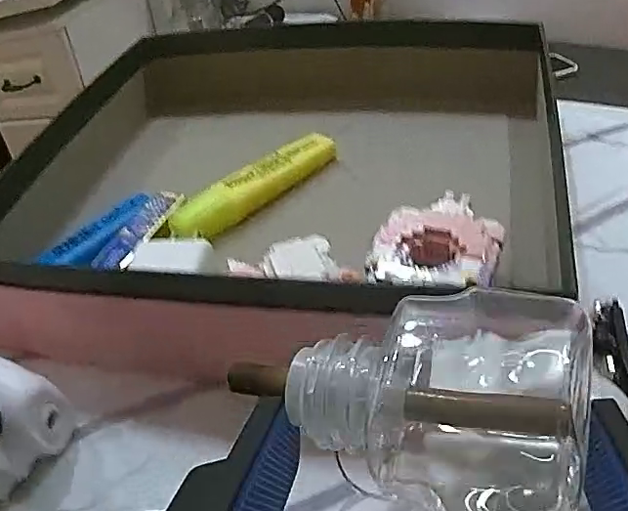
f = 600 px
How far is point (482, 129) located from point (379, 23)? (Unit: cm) It's about 9.4 cm.
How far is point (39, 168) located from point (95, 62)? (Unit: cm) It's about 79.9 cm.
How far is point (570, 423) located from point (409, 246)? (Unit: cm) It's about 14.8 cm.
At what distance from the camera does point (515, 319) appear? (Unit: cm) It's roughly 11.1 cm from the lens.
